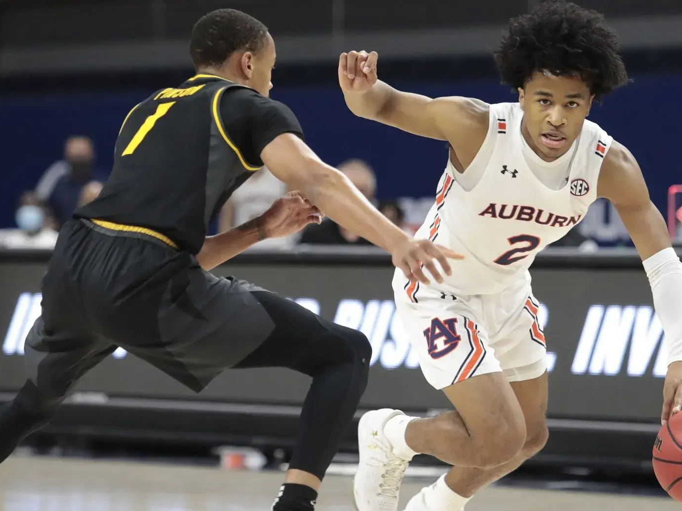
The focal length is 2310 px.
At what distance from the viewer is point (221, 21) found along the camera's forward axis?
8154 mm

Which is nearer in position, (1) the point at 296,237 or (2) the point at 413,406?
(2) the point at 413,406

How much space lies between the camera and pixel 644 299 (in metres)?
12.6

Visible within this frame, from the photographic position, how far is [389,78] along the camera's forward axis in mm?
26105

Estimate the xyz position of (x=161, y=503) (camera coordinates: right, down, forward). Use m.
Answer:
(-0.87, 1.21, 11.29)

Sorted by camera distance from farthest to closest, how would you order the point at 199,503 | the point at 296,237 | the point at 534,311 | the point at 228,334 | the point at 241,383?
the point at 296,237 > the point at 241,383 > the point at 199,503 > the point at 534,311 > the point at 228,334

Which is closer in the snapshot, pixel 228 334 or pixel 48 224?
pixel 228 334

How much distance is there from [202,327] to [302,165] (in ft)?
2.62

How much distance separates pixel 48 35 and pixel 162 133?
77.2 ft

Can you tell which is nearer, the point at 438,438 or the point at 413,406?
the point at 438,438

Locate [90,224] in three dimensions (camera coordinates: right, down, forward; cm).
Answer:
(-85, -10, 780)

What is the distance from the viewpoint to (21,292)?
1550 centimetres

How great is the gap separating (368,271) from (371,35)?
13.5 metres

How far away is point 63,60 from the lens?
30485 millimetres

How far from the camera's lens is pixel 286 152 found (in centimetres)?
713

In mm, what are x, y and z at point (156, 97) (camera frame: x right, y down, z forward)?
(-642, -548, 8032)

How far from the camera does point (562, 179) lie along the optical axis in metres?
8.49

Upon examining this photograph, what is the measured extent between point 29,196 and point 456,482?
631 inches

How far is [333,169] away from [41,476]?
6.39 meters

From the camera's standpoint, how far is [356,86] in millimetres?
8227

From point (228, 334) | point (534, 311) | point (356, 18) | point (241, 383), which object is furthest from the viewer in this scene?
point (356, 18)

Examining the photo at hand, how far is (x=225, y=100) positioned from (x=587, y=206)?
1738 millimetres

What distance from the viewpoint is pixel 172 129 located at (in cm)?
764
